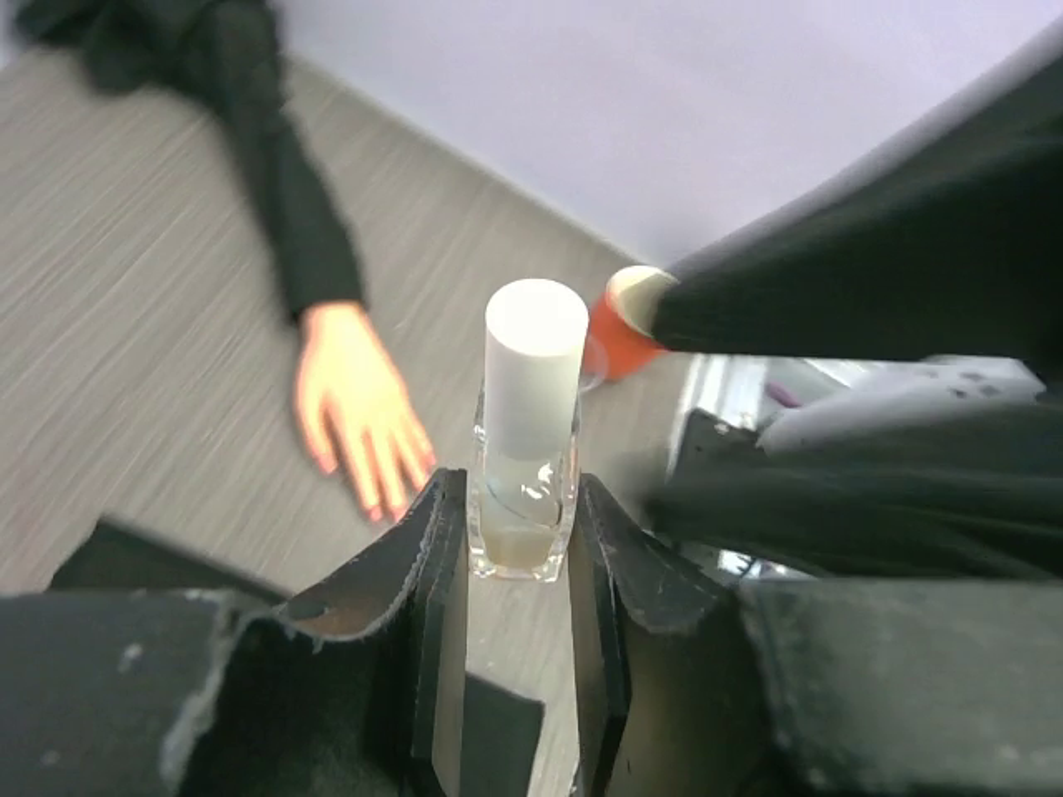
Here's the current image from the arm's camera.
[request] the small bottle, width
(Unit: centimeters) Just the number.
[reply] 1.8
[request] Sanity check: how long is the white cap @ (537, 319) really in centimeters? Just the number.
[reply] 3.1
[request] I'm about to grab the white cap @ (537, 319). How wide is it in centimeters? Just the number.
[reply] 1.4
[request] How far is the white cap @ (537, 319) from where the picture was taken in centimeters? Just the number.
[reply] 9.9
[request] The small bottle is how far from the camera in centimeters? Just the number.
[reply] 10.8
